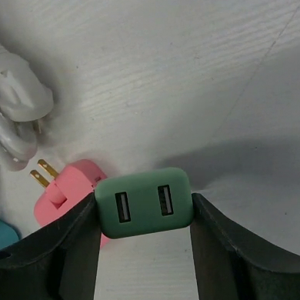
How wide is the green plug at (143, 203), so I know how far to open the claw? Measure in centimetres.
2.7

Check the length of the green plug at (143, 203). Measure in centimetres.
4.0

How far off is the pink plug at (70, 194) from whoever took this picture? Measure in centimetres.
19.7

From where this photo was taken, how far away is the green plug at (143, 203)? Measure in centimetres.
13.1

